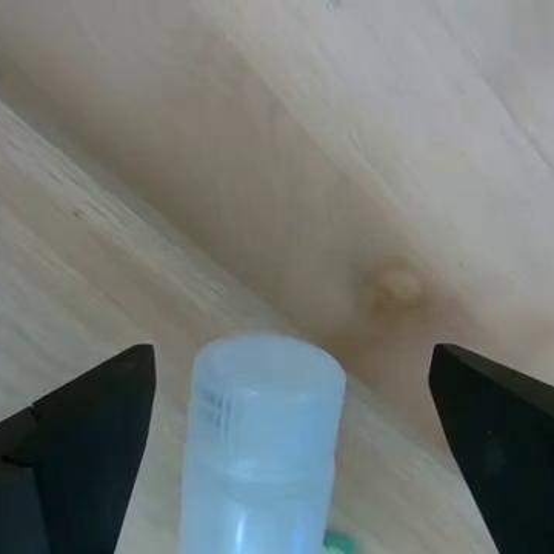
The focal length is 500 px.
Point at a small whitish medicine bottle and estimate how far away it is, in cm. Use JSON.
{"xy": [268, 383], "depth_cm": 9.7}
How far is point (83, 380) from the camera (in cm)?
8.5
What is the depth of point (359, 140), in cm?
15.0
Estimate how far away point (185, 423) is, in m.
0.131
